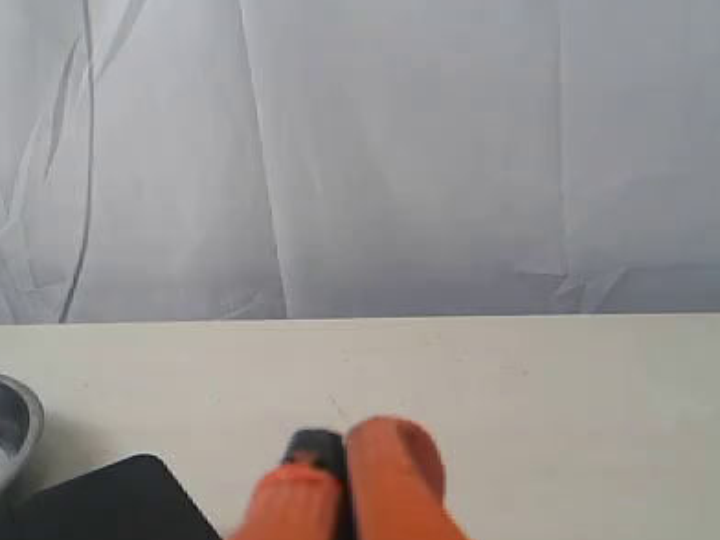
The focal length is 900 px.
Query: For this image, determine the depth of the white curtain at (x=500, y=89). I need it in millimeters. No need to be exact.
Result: 663 millimeters.
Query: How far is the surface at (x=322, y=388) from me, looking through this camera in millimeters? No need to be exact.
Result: 589 millimeters.
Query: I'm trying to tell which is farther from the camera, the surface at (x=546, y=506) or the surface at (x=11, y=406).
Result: The surface at (x=11, y=406).
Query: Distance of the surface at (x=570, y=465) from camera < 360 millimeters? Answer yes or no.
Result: No.
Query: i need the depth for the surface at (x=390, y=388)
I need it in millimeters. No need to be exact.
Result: 577 millimeters.
